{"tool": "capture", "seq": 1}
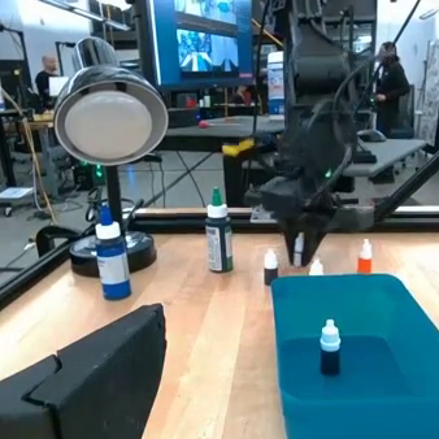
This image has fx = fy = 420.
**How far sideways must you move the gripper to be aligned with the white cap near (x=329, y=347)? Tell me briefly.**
Just about 49mm to the right.

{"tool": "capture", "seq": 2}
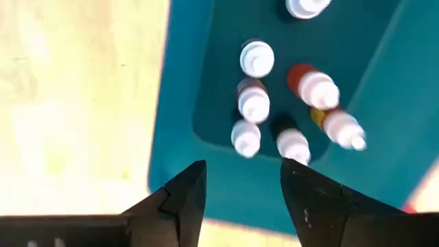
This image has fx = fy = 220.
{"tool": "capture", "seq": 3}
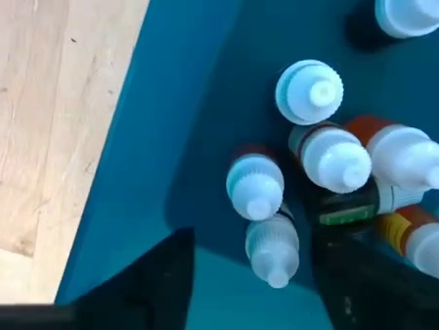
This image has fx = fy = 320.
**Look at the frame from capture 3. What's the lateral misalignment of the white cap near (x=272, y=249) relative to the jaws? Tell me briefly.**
Best guess: 5mm to the right.

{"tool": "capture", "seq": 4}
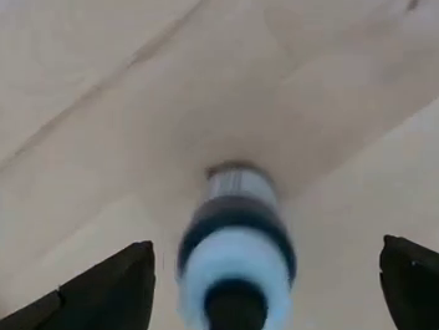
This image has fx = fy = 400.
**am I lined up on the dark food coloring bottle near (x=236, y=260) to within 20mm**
yes

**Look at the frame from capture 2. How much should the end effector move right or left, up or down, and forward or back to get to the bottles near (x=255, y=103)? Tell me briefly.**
About 9mm to the right, 24mm up and 27mm forward.

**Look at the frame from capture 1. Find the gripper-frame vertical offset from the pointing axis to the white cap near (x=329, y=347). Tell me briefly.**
169mm down relative to the gripper axis.

